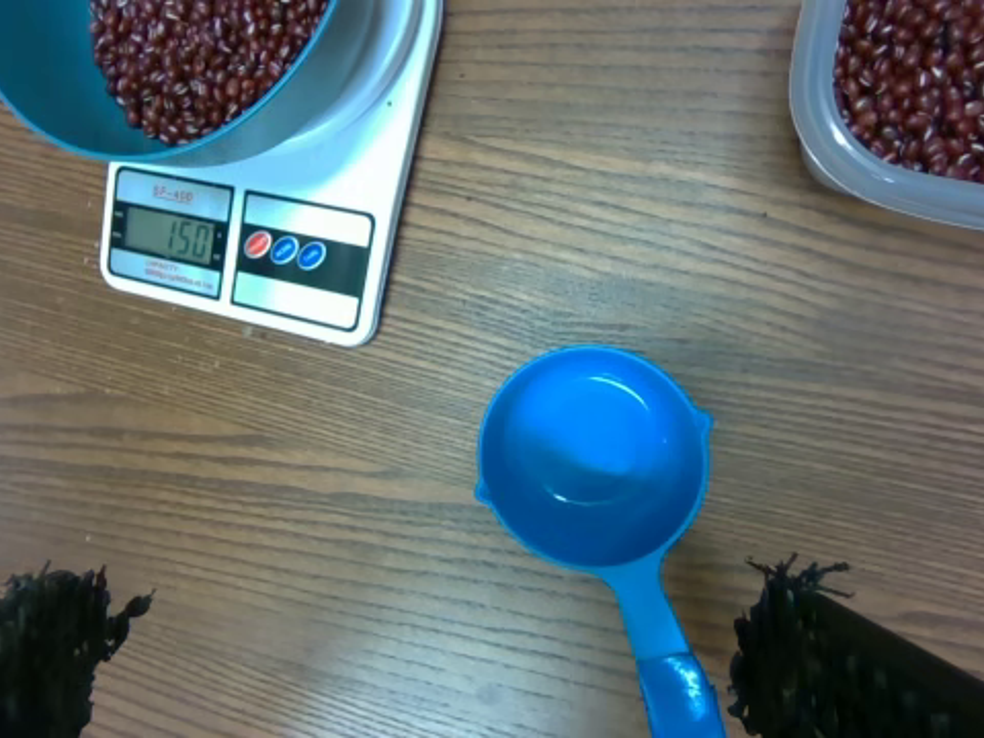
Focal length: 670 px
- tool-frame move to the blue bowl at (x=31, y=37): left 17.2 cm / up 8.2 cm / forward 23.9 cm
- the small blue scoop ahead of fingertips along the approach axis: 17.5 cm
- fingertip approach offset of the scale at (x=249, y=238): 24.7 cm
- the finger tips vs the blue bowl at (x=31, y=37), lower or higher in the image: lower
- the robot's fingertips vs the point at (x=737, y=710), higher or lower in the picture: higher
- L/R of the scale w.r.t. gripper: left
